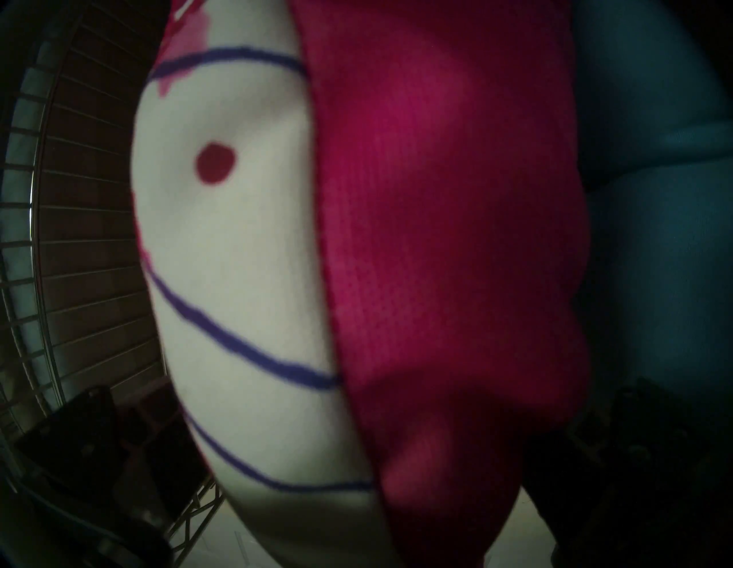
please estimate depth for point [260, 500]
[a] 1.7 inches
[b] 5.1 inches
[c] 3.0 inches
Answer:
[a]
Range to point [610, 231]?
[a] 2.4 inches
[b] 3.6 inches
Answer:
[b]
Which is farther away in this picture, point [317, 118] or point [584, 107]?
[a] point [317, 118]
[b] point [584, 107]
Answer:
[b]
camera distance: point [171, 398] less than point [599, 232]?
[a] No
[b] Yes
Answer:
[b]
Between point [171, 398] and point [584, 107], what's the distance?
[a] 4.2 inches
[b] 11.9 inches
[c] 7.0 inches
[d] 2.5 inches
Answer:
[c]
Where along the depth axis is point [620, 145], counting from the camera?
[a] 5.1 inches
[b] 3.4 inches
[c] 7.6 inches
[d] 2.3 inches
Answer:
[b]
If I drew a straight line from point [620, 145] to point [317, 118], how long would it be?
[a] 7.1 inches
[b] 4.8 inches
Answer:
[b]
